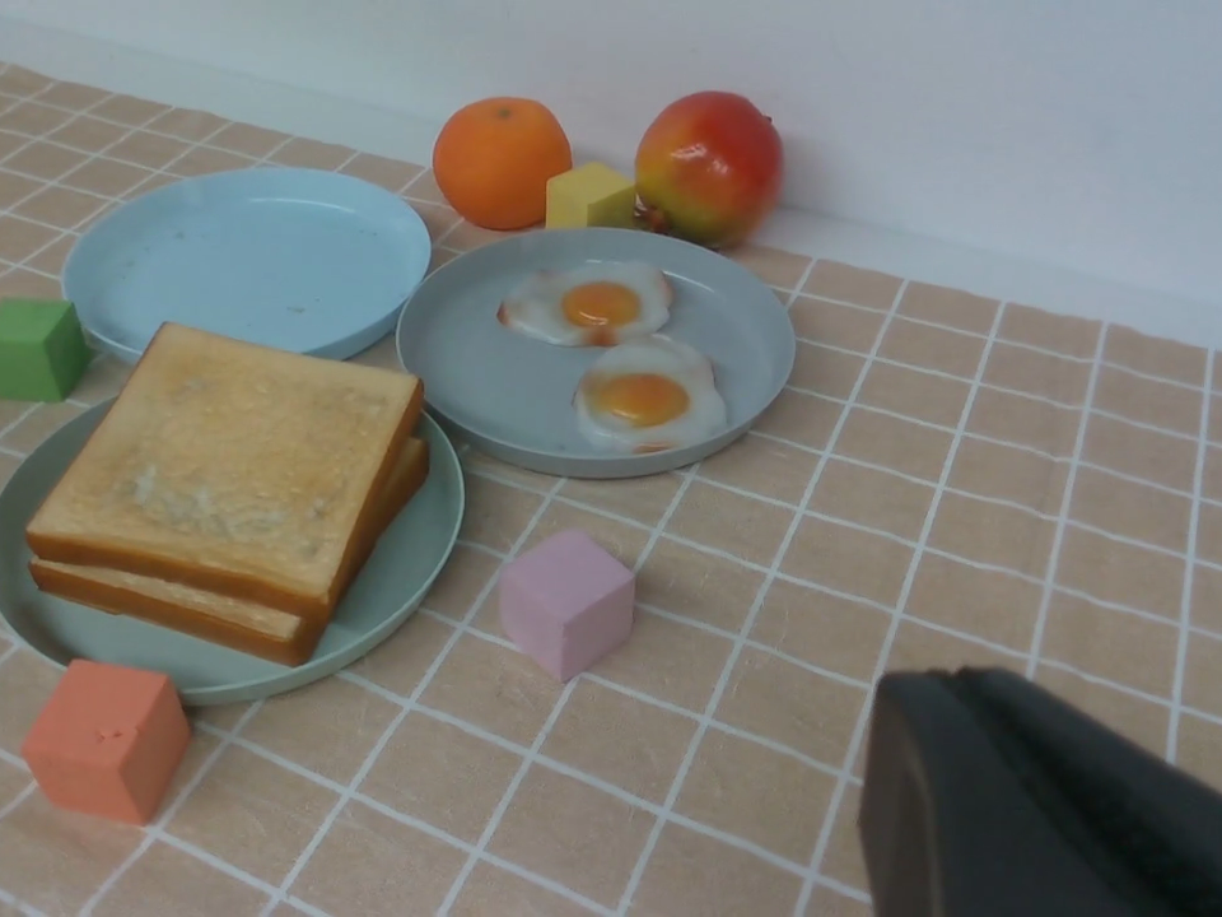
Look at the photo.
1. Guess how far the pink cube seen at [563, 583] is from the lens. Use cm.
40.5
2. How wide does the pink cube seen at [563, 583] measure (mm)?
48
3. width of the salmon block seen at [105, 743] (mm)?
47
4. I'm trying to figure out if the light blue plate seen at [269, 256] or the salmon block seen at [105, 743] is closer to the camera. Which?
salmon block
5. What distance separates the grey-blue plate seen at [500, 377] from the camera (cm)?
54.5
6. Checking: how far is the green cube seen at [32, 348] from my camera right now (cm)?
52.1
